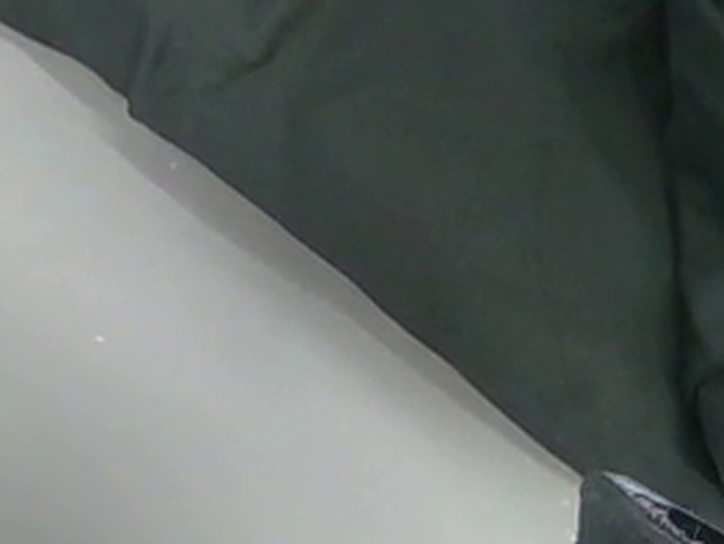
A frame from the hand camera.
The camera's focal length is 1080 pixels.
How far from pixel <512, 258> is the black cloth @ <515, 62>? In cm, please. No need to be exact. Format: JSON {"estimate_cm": 5}
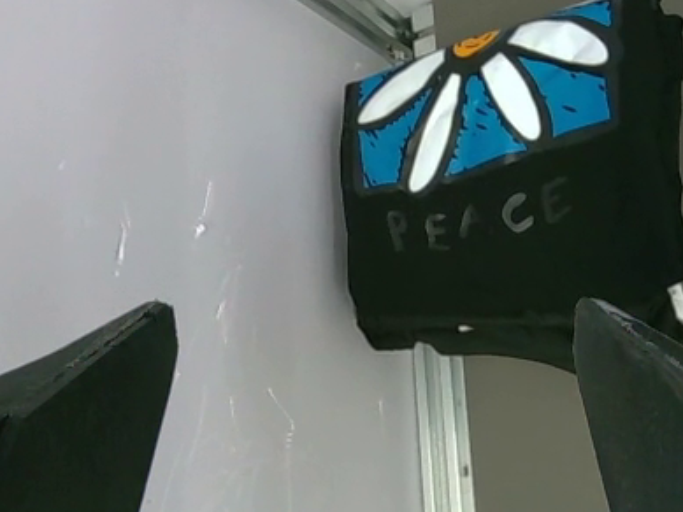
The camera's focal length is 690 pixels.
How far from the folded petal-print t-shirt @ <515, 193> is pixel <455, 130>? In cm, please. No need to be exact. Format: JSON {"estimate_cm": 6}
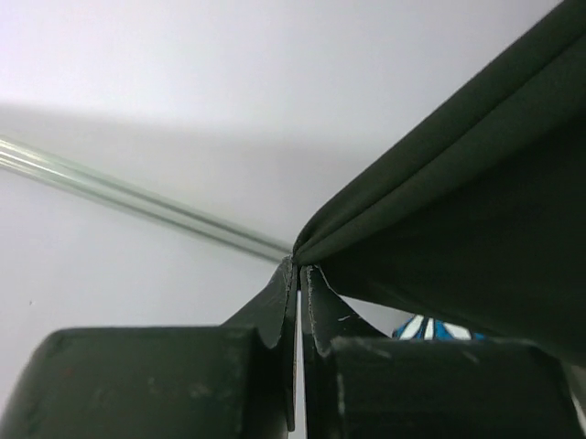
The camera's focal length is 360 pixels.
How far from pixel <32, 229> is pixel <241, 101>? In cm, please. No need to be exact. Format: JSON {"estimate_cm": 32}
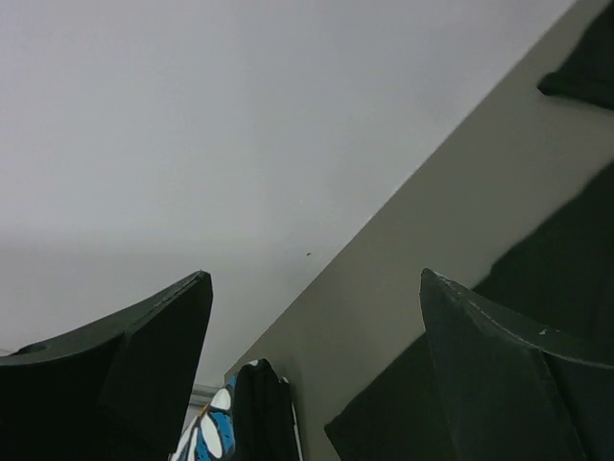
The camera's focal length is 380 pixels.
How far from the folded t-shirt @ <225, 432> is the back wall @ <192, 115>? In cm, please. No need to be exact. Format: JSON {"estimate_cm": 35}
